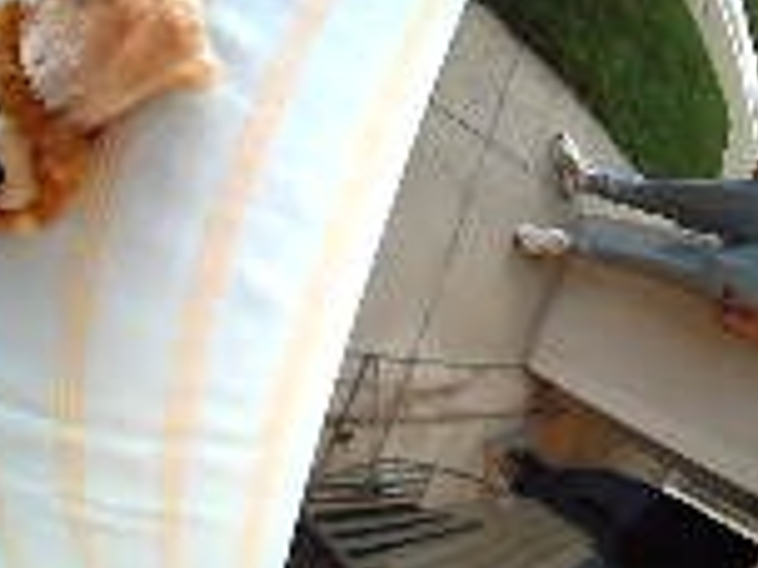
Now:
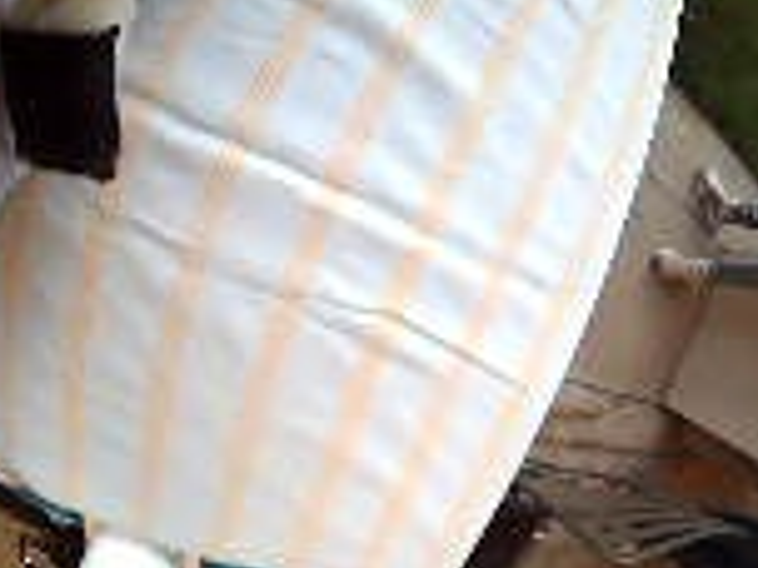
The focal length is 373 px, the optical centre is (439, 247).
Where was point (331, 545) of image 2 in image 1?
out of view
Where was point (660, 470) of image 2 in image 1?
[534, 427]
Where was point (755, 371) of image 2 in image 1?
[615, 337]
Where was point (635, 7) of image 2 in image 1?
[367, 20]
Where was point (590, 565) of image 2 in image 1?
[482, 521]
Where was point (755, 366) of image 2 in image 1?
[615, 332]
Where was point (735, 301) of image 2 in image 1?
[593, 271]
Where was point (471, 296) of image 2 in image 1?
[147, 477]
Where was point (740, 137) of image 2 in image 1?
[603, 101]
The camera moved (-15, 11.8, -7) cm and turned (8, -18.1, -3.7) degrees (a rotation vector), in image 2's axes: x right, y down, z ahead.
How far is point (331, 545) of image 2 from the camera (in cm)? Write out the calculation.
In image 1: out of view, so can't triangulate
Estimated depth ~ 25.0 cm
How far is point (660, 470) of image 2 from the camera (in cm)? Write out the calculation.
In image 1: (534, 427)
Lens distortion: too large to triangulate
Estimated depth ~ 153.4 cm
